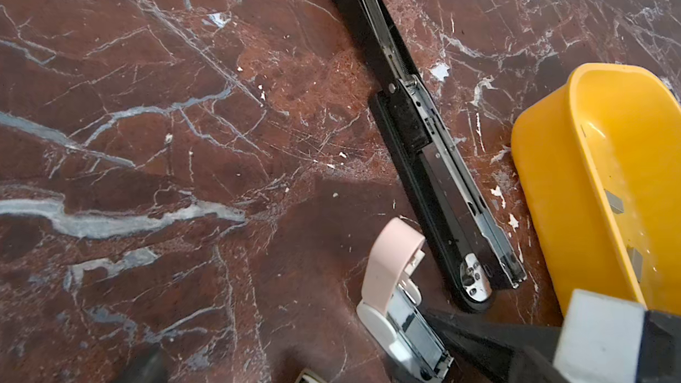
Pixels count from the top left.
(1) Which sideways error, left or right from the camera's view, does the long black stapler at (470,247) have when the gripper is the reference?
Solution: Right.
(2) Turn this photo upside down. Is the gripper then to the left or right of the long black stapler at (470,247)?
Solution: Right.
